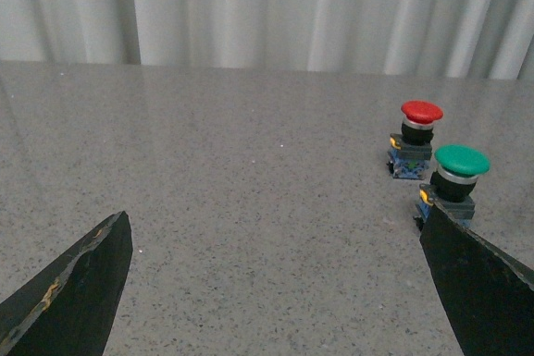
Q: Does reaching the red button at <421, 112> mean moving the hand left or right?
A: Right
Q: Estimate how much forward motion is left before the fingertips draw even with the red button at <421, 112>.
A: 24 centimeters
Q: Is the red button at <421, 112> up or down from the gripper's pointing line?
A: Down
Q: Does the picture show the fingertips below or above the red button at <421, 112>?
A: Below
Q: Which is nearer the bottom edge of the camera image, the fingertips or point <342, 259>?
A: Point <342, 259>
